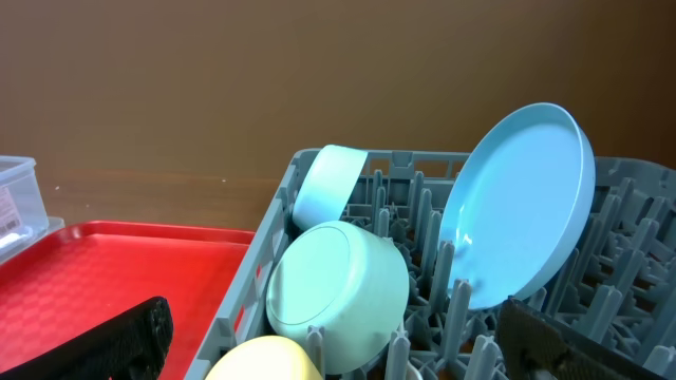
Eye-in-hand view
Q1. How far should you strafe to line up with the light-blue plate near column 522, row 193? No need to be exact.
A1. 16 cm to the right.

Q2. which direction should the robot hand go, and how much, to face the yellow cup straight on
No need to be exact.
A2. Needs 3 cm to the left and 8 cm down to point at the yellow cup.

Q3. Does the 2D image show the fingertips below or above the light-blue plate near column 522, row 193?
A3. In the 2D image, the fingertips are below the light-blue plate near column 522, row 193.

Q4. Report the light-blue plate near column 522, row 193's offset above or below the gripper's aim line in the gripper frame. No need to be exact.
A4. The up/down move of the end effector in its own frame that lines it up with the light-blue plate near column 522, row 193 is 6 cm down.

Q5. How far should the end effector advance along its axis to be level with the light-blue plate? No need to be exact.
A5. Approximately 20 cm.

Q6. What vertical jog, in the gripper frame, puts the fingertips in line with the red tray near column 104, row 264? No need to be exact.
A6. The TCP, moving up or down in the tool frame to center on the red tray near column 104, row 264, needs to go 18 cm down.

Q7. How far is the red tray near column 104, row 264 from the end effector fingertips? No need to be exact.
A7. roughly 42 cm

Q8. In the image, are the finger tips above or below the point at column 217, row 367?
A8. The finger tips appear above the point at column 217, row 367 in the image.

